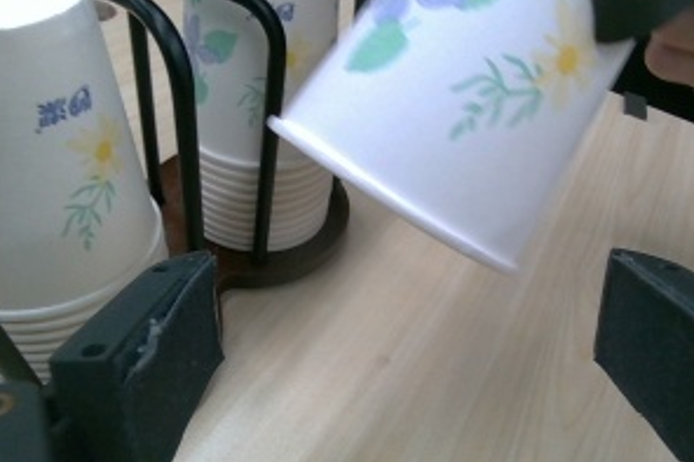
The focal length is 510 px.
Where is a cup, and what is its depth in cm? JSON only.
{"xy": [444, 109], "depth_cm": 9.9}
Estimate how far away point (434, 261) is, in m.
0.273
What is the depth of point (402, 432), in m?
0.200
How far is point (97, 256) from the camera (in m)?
0.147
